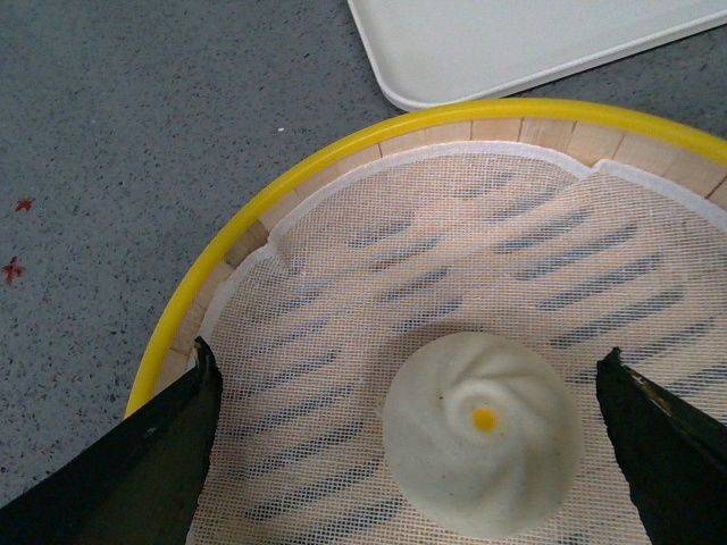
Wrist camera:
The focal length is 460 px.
Q1. Pulling the round wooden-slat steamer basket at (592, 133) to centre it in the picture: is the trailing edge its left or right side?
A1. right

Q2. Suppose someone pokes the round wooden-slat steamer basket at (592, 133) so it slides left in the picture; does it go away from the centre or toward the centre of the frame?
A2. toward the centre

